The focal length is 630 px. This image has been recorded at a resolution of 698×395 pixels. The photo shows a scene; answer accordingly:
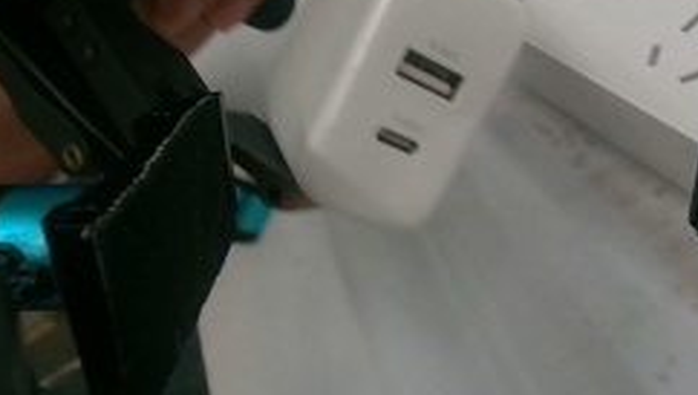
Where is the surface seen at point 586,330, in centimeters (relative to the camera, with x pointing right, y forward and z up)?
(6.3, 16.2, -3.5)

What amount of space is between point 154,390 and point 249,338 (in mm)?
141

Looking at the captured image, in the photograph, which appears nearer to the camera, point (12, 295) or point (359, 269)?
point (12, 295)

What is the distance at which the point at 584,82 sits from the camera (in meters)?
0.172

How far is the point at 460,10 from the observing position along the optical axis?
0.132 meters

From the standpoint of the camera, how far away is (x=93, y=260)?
0.075 metres

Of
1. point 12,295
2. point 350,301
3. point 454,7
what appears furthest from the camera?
point 350,301

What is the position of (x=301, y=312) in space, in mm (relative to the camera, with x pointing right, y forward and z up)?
(-15, 218, -39)

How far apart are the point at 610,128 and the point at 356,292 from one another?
9.6 centimetres

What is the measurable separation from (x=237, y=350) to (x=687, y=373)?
14.4 centimetres

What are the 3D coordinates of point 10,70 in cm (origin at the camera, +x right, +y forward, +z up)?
(-8.3, 16.2, 3.2)

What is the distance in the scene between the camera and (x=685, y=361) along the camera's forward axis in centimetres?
14.4

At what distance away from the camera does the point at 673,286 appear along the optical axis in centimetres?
15.5

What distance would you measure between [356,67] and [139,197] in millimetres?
65

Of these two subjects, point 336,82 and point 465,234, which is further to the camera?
point 465,234

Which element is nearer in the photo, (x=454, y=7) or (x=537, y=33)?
(x=454, y=7)

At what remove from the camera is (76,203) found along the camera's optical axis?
8.0 cm

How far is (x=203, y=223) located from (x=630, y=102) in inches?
4.52

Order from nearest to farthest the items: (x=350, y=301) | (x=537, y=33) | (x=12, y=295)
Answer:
(x=12, y=295) → (x=537, y=33) → (x=350, y=301)

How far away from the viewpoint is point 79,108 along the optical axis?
160 mm

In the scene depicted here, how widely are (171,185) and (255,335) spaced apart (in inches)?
5.54

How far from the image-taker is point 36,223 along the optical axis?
0.086m

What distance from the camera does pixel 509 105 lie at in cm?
21.8
